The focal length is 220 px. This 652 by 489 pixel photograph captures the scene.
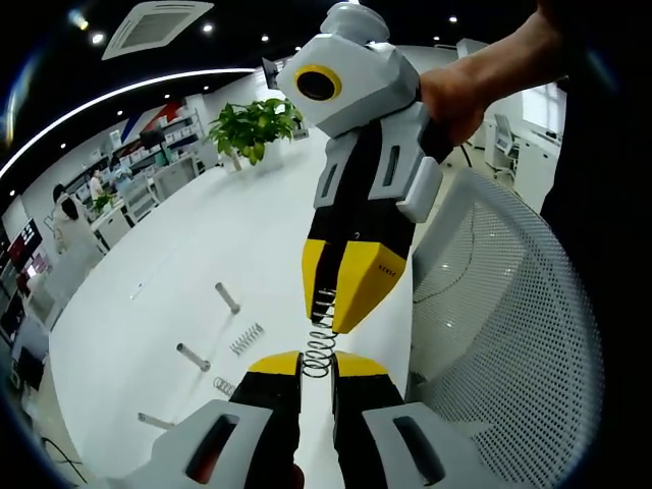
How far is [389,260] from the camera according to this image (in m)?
0.09

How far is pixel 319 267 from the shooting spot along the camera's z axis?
0.12 m

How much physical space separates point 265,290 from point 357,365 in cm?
25.9

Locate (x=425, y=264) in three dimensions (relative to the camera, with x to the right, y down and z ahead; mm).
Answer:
(162, 16, 307)

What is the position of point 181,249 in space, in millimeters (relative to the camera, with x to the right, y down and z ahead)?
(-368, -14, 486)

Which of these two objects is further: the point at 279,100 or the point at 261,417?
the point at 279,100

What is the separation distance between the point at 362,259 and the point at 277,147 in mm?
847

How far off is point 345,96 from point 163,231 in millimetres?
772

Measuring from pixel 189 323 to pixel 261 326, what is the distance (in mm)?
136

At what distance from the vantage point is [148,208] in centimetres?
217.0

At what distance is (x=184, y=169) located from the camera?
1583mm

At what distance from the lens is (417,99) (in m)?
0.09

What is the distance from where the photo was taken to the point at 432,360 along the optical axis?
206mm

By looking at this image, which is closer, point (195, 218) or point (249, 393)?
point (249, 393)

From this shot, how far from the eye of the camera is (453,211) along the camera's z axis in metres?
0.25

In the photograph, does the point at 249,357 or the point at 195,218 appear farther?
the point at 195,218

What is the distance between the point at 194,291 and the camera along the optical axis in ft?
1.16
